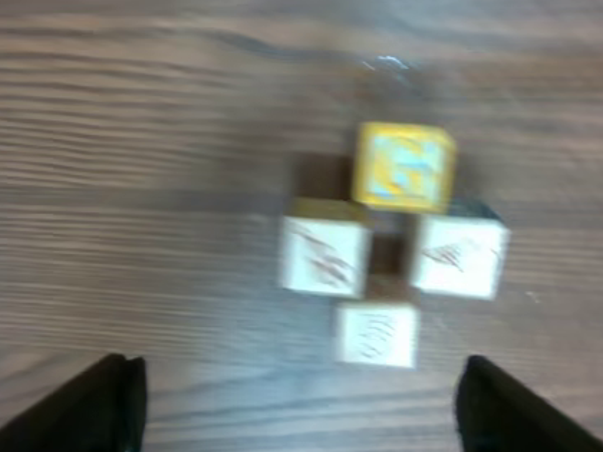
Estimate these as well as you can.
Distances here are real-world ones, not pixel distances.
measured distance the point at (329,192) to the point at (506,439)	0.14 metres
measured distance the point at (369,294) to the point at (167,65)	0.13 metres
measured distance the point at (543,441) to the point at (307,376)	0.18 metres
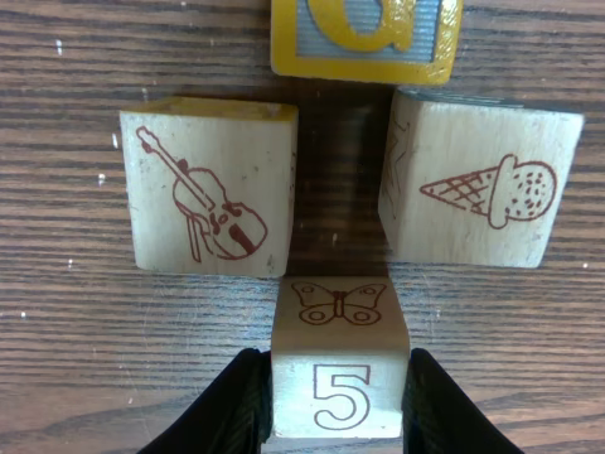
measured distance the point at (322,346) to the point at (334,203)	0.04 metres
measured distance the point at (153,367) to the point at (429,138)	0.11 metres
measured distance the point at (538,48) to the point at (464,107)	0.04 metres
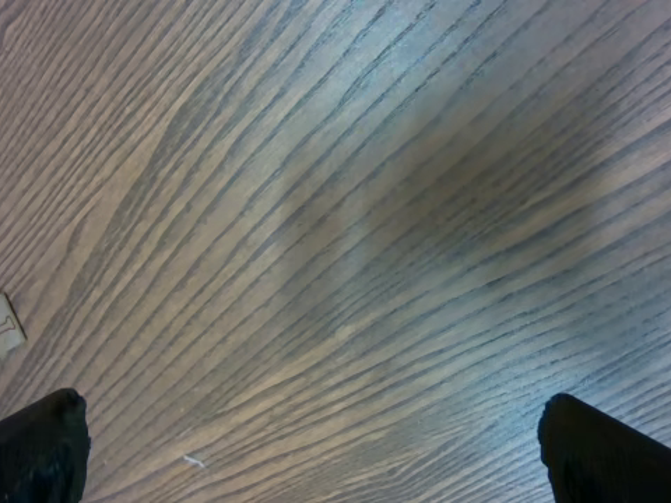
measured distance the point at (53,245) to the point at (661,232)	0.27 metres
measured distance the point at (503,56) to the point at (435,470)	0.18 metres
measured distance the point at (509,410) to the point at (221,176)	0.16 metres
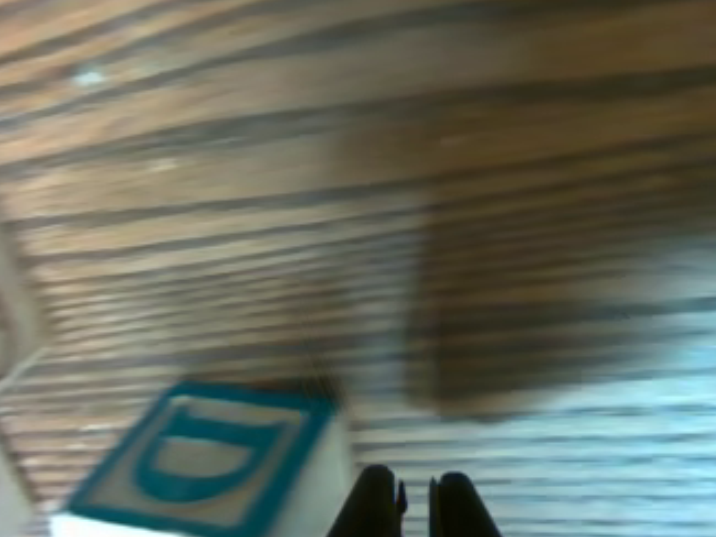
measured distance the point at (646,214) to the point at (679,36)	0.02 metres
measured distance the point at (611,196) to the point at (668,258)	0.01 metres
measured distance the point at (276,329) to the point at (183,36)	0.04 metres
